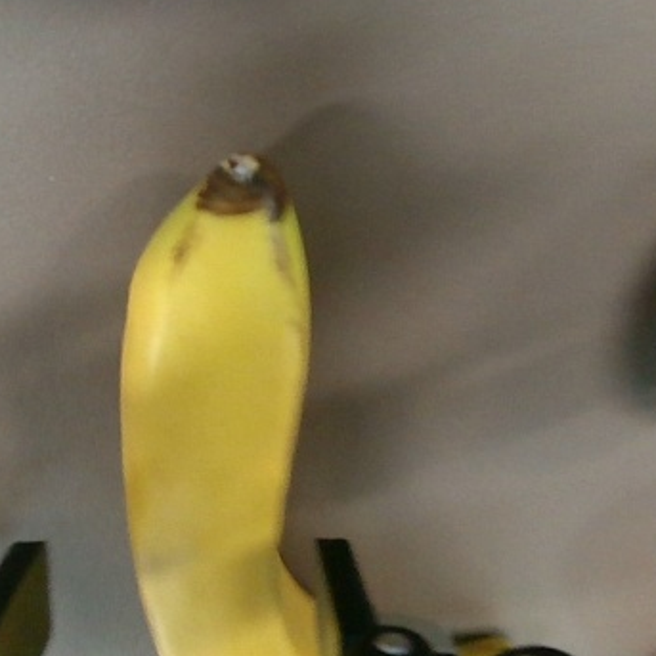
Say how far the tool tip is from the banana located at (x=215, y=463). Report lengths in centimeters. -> Looks like 4.0 centimeters.
